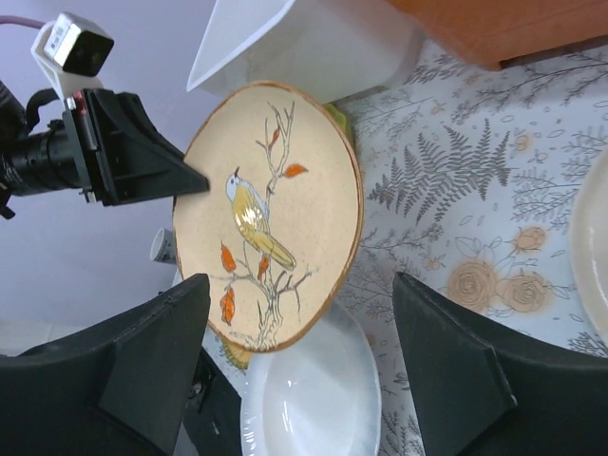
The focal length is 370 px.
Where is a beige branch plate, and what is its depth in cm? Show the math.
Pixel: (273, 235)
Endpoints: (240, 345), (295, 89)
Size in the image = √((295 - 240)² + (345 - 89)²) = 262 px
Actual size ≈ 19.0 cm
Distance = focal length · actual size / size in the image = 370 · 19.0 / 262 = 26.8 cm
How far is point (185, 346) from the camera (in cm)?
11.8
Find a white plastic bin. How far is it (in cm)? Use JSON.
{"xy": [336, 49], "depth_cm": 38.1}
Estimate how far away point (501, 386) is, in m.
0.067
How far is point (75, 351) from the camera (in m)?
0.070
